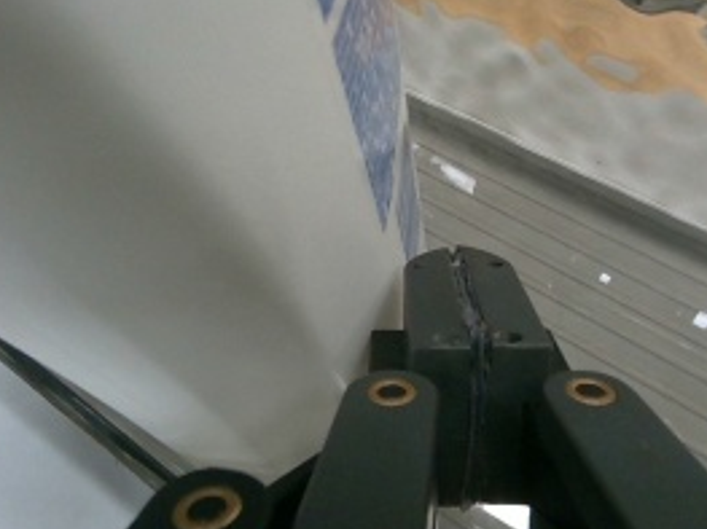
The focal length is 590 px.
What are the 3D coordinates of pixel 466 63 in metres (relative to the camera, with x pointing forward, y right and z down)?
(0.198, 0.039, -0.069)

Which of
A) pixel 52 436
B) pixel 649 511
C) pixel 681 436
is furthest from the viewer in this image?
pixel 52 436

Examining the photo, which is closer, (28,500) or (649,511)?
(649,511)

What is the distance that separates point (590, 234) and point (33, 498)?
0.593 feet

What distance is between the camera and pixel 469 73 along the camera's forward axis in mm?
201

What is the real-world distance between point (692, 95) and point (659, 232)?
48mm

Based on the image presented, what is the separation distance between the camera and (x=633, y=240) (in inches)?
7.20

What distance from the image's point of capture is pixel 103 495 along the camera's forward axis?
16.3 cm

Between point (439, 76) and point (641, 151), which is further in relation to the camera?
point (439, 76)

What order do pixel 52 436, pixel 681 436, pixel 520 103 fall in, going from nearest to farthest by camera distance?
1. pixel 681 436
2. pixel 52 436
3. pixel 520 103

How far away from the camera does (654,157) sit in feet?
0.575

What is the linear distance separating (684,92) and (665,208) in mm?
46

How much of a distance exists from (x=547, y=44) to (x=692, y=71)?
0.138 feet

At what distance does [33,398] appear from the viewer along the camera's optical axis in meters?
0.180

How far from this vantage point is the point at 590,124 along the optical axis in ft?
0.600

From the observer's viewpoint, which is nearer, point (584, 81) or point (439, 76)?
point (584, 81)

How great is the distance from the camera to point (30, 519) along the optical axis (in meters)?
0.162

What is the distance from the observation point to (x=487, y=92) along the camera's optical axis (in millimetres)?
201

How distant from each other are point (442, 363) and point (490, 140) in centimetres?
14.8

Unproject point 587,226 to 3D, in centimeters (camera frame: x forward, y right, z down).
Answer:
(18.8, 7.8, -1.2)

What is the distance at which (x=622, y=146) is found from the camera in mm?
181

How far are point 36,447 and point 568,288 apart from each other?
0.163m

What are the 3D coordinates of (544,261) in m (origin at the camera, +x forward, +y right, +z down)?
(0.183, 0.061, -0.001)
